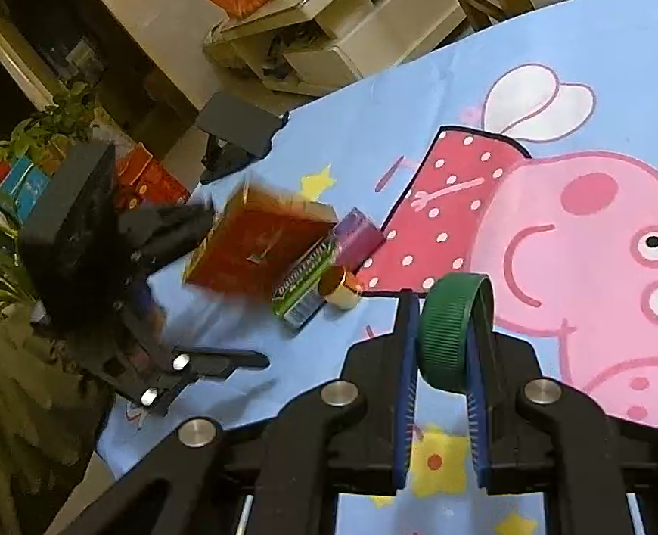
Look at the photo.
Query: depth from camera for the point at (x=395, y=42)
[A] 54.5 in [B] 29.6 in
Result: [A] 54.5 in
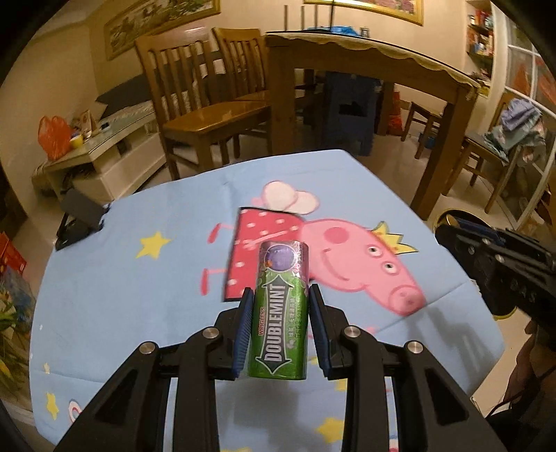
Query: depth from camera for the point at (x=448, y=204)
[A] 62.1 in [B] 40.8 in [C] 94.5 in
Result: [B] 40.8 in
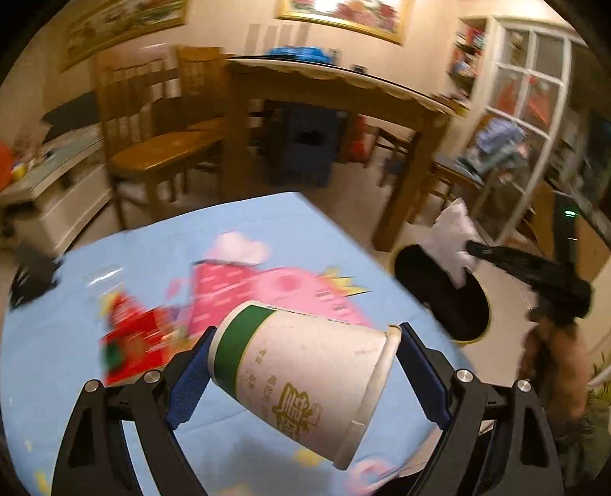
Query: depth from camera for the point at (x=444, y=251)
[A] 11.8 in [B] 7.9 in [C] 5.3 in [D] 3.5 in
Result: [A] 11.8 in
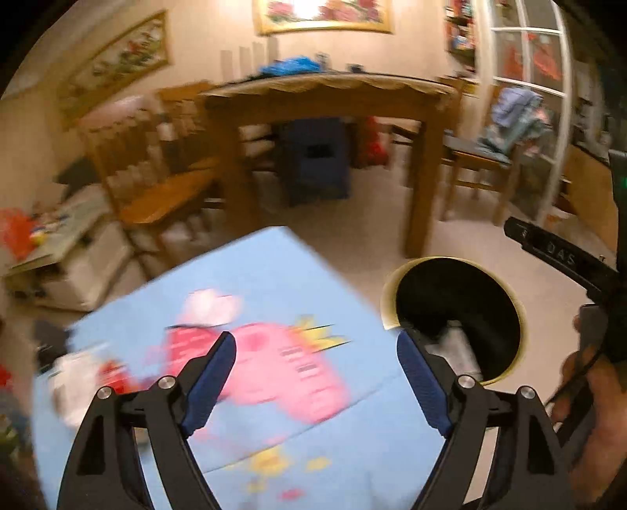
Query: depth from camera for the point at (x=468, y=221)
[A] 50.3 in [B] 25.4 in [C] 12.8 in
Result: [A] 50.3 in
